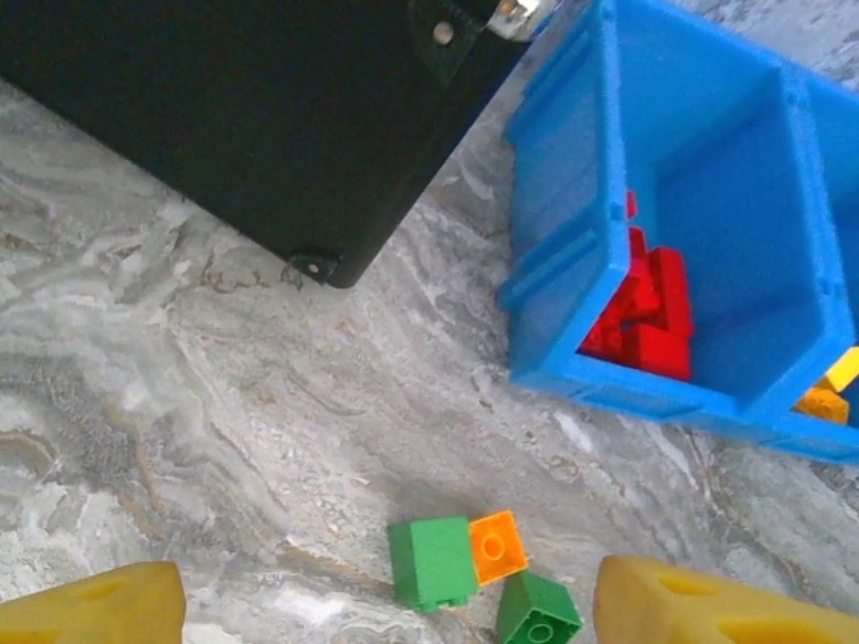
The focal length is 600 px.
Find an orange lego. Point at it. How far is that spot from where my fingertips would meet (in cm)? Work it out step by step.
Where the fingertips would meet: pixel (386, 592), depth ≈ 9.3 cm
Orange lego: pixel (498, 553), depth ≈ 31.6 cm
Ahead = object depth - fingertip depth = 31.6 - 9.3 = 22.3 cm
Right of the fingertips ≈ 6.2 cm
Down from the fingertips ≈ 6.3 cm
Total distance = sqrt(ahead^2 + right^2 + down^2) = sqrt(22.3^2 + 6.2^2 + 6.3^2) = 24.0 cm
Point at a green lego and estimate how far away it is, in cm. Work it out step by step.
Pixel: (539, 621)
Edge pixels: (501, 605), (578, 631)
Span in pixels = sqrt((578 - 501)^2 + (631 - 605)^2) = 81 px
Physical span ≈ 4.1 cm
Distance from the camera = focal length * physical span / span in pixels = 600 * 4.1 / 81 = 30.4 cm
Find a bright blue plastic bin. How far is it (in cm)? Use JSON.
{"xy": [656, 106], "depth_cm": 42.1}
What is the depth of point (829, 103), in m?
0.399
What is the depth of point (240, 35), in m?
0.213
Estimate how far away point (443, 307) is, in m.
0.377
